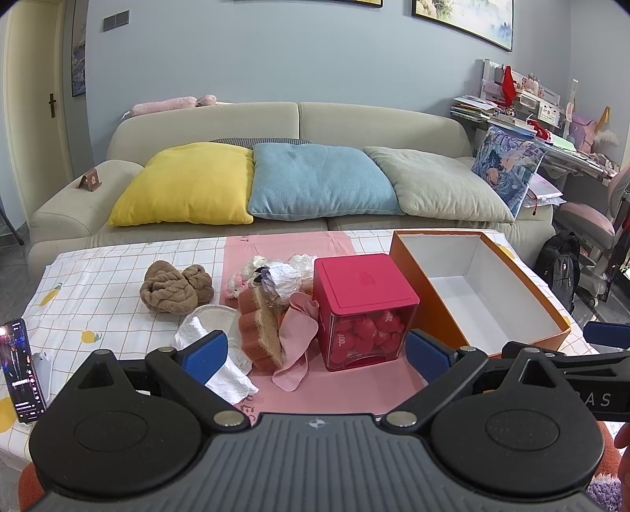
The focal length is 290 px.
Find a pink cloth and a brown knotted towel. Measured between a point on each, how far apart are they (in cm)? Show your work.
Pink cloth: at (298, 329), depth ~ 40.6 cm
Brown knotted towel: at (165, 290), depth ~ 43.3 cm
Difference across the image ~ 22.8 cm
Depth difference = 43.3 - 40.6 = 2.7 cm
Distance = sqrt(difference across the image**2 + depth difference**2) = sqrt(22.8**2 + 2.7**2) = 23.0 cm
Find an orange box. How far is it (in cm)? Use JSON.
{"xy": [480, 301], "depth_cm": 53.1}
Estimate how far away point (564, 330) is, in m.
0.32
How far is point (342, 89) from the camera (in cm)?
136.5
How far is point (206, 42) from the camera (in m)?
1.10
